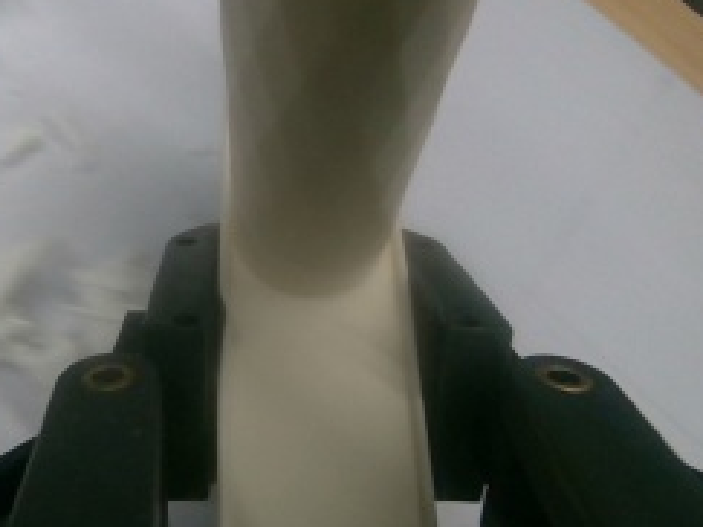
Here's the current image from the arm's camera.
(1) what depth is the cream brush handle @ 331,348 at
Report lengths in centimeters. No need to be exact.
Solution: 9 centimeters.
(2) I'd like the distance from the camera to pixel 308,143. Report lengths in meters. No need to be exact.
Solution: 0.08 meters.
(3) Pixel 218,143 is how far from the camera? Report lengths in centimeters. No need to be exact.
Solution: 18 centimeters.
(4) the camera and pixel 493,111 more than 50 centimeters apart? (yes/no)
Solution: No.
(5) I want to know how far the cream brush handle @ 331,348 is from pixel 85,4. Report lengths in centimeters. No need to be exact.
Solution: 16 centimeters.
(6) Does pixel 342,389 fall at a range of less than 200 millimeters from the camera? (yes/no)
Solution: Yes.
